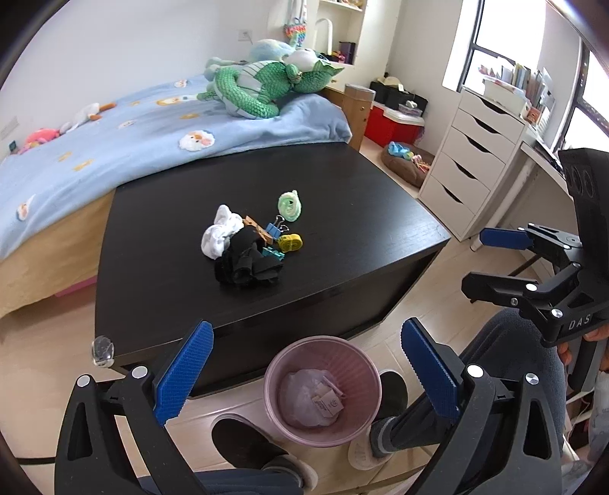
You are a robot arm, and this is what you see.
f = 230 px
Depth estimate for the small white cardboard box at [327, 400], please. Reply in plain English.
As far as I can tell, the small white cardboard box at [327, 400] is 479 millimetres from the camera.
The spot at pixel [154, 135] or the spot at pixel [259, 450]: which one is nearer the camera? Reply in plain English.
In the comparison between the spot at pixel [154, 135] and the spot at pixel [259, 450], the closer to the camera is the spot at pixel [259, 450].
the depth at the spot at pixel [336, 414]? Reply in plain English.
Looking through the camera, the spot at pixel [336, 414] is about 464 millimetres away.
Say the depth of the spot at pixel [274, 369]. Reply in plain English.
The camera's distance to the spot at pixel [274, 369] comes out to 371 millimetres.
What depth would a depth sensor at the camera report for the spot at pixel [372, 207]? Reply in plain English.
Looking through the camera, the spot at pixel [372, 207] is about 399 millimetres away.
